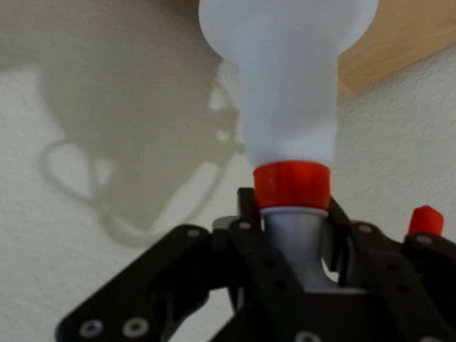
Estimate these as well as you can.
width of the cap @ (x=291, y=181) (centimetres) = 2
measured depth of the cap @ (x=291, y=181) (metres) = 0.14
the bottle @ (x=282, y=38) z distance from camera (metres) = 0.15
